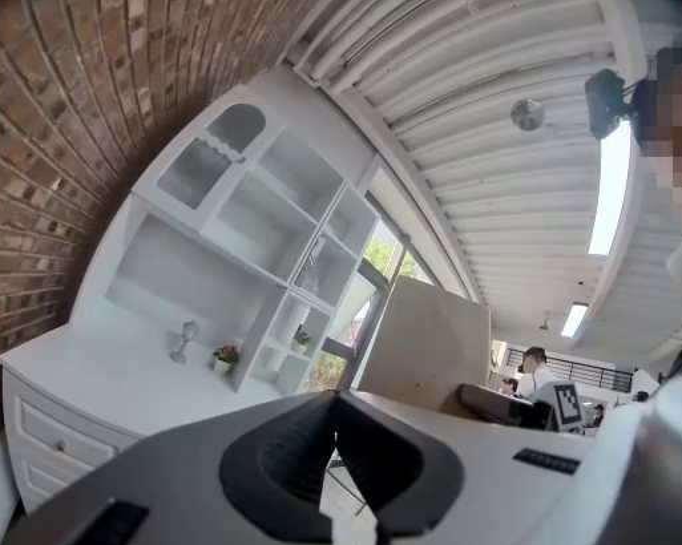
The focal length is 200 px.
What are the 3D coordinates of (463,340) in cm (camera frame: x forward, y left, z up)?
(23.2, -16.2, -8.7)

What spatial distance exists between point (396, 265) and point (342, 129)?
4.795ft

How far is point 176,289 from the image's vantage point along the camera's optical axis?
0.784m

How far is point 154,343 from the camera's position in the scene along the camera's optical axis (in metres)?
0.662

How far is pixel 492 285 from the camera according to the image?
2.887 metres

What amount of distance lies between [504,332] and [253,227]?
5261mm

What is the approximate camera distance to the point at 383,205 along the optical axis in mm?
2107

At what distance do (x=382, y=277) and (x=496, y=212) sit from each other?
1.429 metres

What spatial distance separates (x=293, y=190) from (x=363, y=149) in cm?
89.0

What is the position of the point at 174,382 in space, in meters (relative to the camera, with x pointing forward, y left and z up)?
(0.528, 0.603, -0.384)

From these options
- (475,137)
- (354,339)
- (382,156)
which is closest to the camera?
(475,137)

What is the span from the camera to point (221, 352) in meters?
0.790

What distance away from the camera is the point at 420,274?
2.741 m

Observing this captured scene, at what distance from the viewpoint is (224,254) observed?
797mm

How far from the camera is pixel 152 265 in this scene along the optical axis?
716 millimetres

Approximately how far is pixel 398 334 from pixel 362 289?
1.850 m

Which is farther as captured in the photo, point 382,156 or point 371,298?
point 371,298

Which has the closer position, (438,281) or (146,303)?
(146,303)

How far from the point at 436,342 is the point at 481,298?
401.4cm

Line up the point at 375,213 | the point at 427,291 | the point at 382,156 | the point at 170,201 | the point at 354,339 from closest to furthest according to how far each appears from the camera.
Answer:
the point at 427,291 < the point at 170,201 < the point at 375,213 < the point at 382,156 < the point at 354,339

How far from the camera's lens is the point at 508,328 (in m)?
3.741

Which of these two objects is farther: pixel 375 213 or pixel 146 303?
pixel 375 213

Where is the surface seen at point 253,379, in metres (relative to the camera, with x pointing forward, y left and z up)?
(0.899, 0.458, -0.552)
